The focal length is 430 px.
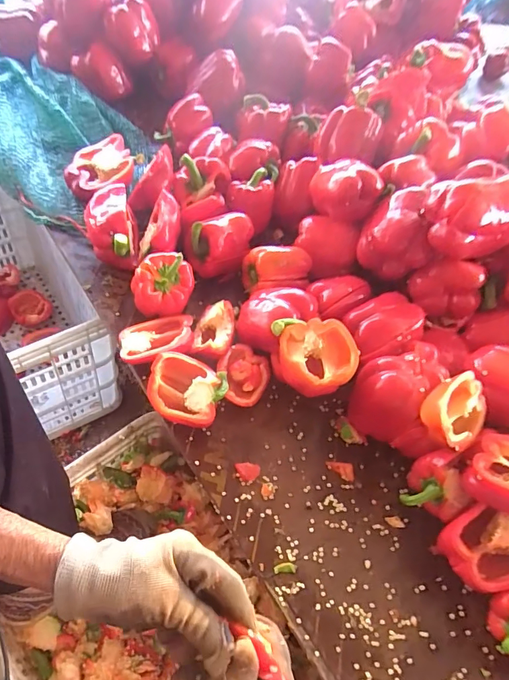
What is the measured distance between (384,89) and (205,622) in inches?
32.01

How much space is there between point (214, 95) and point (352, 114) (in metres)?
0.26

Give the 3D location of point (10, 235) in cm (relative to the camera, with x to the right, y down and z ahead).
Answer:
(-58.4, -23.8, 98.0)

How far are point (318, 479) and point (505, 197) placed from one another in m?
0.38

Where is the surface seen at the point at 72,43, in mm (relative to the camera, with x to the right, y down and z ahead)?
(-370, -564, 905)

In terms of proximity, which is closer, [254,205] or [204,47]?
[254,205]

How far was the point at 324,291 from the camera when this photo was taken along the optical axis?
24.18 inches

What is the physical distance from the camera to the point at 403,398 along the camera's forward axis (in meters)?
0.50

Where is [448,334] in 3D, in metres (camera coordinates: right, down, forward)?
(0.239, 0.008, 0.633)

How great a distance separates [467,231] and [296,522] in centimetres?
38.7

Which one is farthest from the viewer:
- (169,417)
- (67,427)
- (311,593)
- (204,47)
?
(204,47)

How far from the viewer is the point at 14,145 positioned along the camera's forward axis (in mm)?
724

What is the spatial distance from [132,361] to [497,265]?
501 millimetres

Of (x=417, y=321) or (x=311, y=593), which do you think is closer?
(x=311, y=593)

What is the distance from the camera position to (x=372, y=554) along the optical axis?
1.541 ft

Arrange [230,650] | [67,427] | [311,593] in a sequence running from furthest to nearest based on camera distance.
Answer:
[67,427]
[311,593]
[230,650]

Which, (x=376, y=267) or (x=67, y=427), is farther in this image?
(x=67, y=427)

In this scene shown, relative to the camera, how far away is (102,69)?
2.910 feet

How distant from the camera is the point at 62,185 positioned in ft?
2.30

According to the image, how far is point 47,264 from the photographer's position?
40.01 inches

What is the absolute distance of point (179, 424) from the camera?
50.9cm

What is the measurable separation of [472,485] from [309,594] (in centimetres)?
19.8

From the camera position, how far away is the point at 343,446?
545mm
